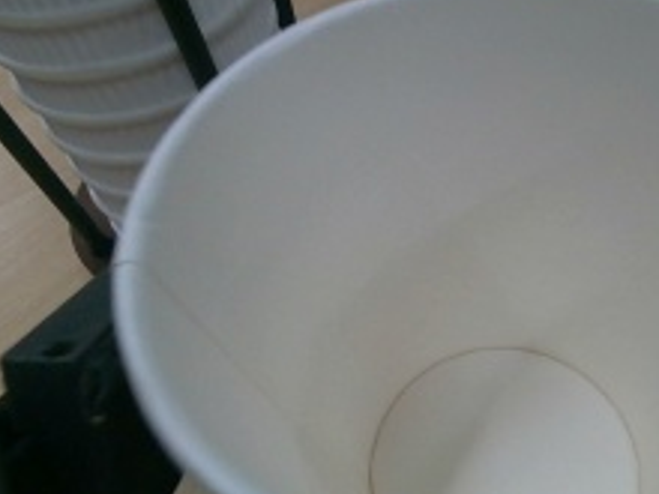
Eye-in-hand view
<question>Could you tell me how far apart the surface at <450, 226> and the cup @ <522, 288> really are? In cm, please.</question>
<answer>Roughly 1.9 centimetres.</answer>
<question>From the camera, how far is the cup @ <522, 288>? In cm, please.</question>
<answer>Roughly 11.0 centimetres.</answer>
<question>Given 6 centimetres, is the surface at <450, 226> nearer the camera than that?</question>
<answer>No.</answer>
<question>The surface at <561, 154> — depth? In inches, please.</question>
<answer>Roughly 3.5 inches.</answer>
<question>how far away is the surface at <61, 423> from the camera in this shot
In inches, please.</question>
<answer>Roughly 2.8 inches.</answer>
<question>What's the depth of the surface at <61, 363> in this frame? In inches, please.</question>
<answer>Roughly 2.7 inches.</answer>
